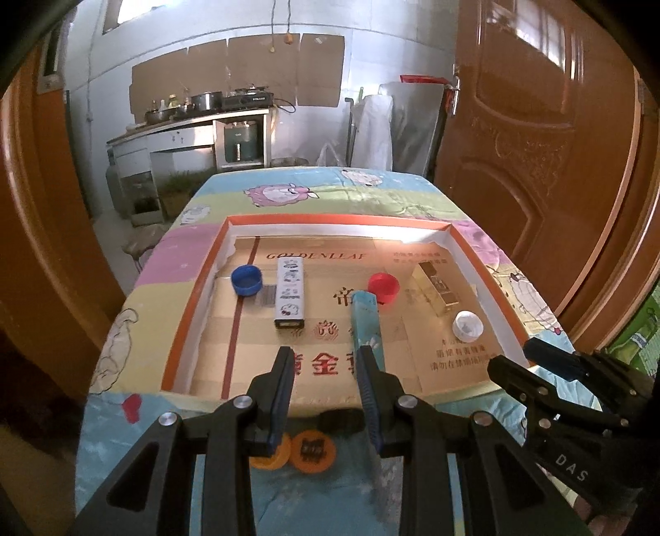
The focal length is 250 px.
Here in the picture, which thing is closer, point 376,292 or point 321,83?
point 376,292

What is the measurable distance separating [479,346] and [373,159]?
133.3 cm

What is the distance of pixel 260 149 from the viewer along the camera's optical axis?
1456 mm

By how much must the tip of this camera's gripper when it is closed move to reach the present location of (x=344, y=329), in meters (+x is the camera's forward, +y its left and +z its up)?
(0.082, -0.015, 0.000)

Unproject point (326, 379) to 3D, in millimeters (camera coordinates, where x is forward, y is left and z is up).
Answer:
(180, 1, -67)

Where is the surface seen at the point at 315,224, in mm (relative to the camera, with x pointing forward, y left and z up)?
(305, 14, 79)

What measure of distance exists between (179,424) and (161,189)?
1.98 m

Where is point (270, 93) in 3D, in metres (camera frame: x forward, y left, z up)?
(1.182, 0.348, 1.193)

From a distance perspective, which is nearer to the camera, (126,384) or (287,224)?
(126,384)

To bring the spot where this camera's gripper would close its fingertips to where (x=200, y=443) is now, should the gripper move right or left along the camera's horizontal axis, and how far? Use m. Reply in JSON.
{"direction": "left", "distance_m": 0.040}

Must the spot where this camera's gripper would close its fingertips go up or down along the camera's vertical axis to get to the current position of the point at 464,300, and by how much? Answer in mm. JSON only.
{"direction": "up", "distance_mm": 22}

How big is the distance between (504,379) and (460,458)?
94 millimetres

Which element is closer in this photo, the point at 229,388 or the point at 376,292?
the point at 229,388

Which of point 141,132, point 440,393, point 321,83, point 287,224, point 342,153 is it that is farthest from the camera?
point 342,153

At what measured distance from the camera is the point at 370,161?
129.1 centimetres

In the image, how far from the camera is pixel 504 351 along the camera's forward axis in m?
0.20

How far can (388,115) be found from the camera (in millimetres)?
1118

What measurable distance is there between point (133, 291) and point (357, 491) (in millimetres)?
289

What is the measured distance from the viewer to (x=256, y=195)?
420 mm

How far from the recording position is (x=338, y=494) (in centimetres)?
11.9

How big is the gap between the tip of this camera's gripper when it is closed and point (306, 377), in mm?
61

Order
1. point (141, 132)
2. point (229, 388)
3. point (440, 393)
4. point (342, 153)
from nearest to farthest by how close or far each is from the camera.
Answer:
point (440, 393)
point (229, 388)
point (141, 132)
point (342, 153)

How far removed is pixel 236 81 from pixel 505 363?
2192 millimetres

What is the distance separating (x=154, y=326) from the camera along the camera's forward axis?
0.20 m

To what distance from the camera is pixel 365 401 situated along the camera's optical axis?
0.09 metres

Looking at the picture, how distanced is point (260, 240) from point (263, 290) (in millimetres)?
95

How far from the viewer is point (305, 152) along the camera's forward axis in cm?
184.4
